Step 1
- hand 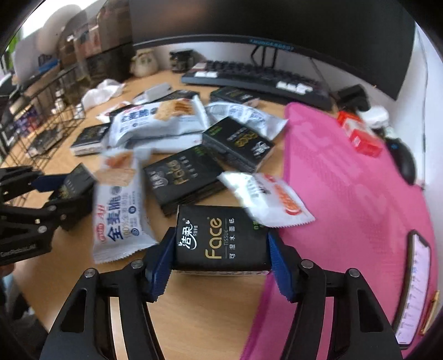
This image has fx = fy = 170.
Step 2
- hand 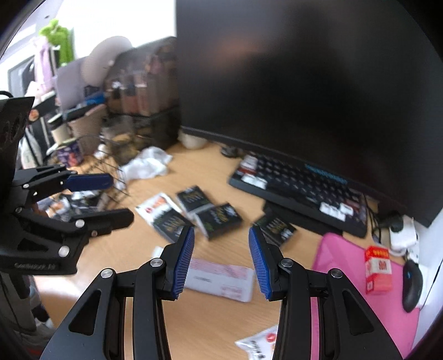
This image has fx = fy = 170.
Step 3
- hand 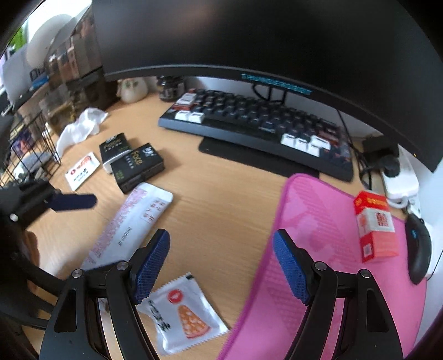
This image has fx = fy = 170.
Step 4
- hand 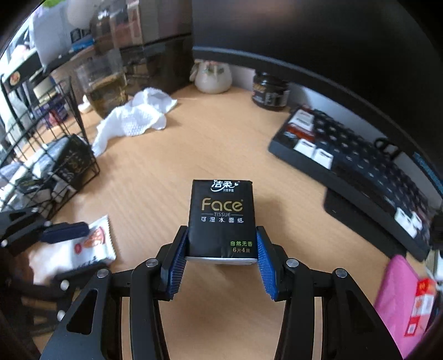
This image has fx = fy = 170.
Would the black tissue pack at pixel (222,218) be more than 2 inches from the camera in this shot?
Yes
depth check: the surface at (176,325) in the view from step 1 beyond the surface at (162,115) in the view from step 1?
No
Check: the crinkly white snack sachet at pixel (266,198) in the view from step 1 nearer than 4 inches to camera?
No
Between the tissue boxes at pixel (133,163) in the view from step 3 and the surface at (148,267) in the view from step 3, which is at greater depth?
The tissue boxes at pixel (133,163) in the view from step 3
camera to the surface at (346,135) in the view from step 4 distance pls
~7.0 inches
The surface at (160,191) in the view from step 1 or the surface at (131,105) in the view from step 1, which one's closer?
The surface at (160,191) in the view from step 1
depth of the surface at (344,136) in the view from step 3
~8.5 inches
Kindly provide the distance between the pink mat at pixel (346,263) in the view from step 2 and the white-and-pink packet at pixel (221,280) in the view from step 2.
~8.2 inches
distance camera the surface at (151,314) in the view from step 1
~3.5 inches
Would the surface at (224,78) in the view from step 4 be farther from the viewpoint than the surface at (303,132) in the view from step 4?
Yes
